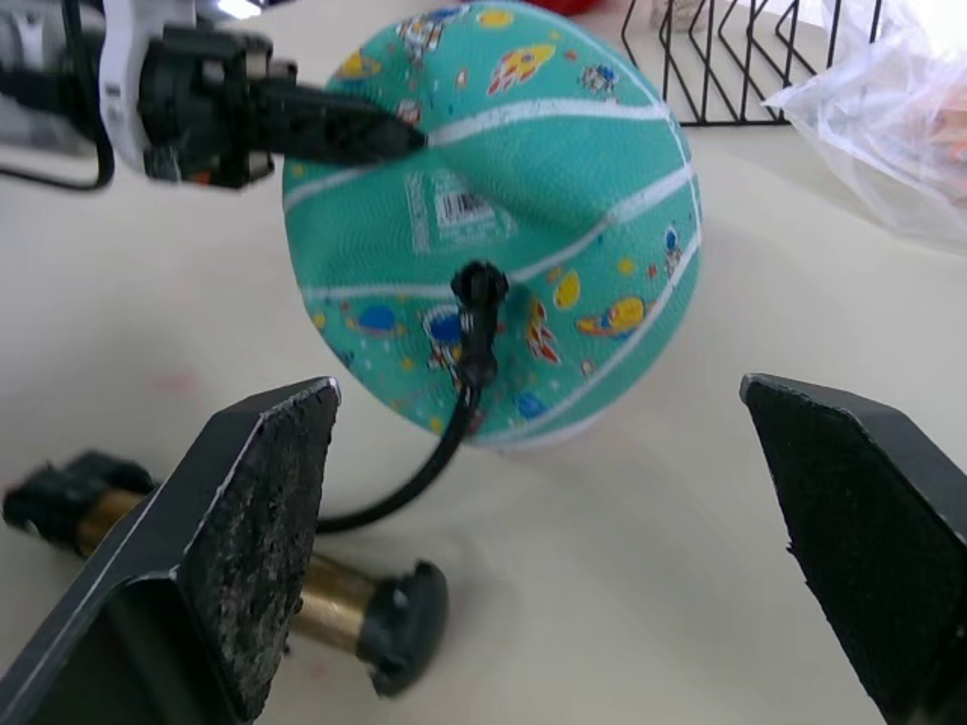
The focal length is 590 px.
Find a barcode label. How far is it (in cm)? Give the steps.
Location: (461, 207)
Edges: (437, 211), (488, 203)
Size in the image = √((488 - 437)² + (211 - 203)²) = 52 px
Physical size ≈ 2.2 cm
Distance = focal length × physical size / size in the image = 590 × 2.2 / 52 = 25.0 cm
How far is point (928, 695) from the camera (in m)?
0.06
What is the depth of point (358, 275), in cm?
24.8
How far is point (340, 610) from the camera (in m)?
0.21
